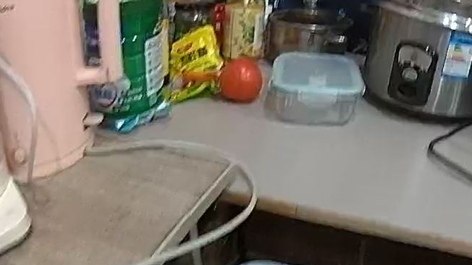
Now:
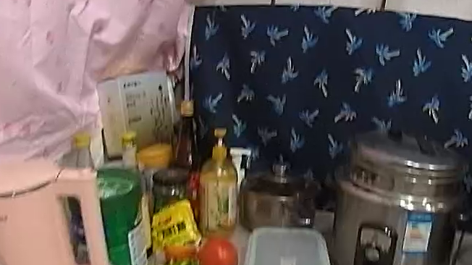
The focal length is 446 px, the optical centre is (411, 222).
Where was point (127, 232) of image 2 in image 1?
[144, 40]
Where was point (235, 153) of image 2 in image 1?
out of view
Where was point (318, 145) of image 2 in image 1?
out of view
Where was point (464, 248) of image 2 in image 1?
out of view
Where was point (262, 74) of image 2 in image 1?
out of view
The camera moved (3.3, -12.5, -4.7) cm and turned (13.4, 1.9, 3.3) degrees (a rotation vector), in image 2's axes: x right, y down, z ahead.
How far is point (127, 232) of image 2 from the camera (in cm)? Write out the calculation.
Same point in image 1: (144, 40)
Lens distortion: too large to triangulate
Estimated depth ≈ 58.1 cm
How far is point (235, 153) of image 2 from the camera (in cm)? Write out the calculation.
Same point in image 1: out of view, so can't triangulate
Estimated depth ≈ 96.6 cm
